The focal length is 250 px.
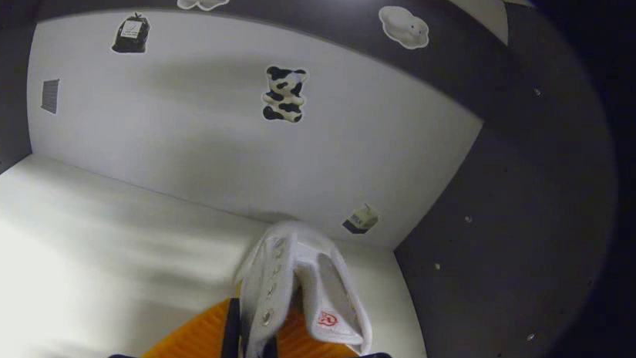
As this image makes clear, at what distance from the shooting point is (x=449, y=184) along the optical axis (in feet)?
0.807

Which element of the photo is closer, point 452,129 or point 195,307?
point 195,307

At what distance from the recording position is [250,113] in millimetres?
188

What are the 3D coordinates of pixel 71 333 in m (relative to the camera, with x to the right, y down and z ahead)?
(-0.135, 0.107, 0.060)

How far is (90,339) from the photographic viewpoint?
0.066 meters

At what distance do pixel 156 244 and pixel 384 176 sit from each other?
215 mm

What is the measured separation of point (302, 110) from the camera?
7.61 inches

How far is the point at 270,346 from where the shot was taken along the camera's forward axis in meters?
0.079

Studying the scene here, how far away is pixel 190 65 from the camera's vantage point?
15.7 centimetres

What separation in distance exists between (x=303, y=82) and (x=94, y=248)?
8.73 inches

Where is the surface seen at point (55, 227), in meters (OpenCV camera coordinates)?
(-0.207, 0.044, 0.109)

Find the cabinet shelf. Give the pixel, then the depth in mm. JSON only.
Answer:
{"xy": [63, 246], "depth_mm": 104}

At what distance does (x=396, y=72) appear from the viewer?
0.607 ft

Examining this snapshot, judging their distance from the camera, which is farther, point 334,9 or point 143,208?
point 143,208

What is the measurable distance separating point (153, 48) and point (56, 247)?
7.91 inches

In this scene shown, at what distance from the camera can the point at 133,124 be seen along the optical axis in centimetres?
17.2

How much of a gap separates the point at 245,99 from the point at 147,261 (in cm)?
16.3

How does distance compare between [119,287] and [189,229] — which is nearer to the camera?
[119,287]
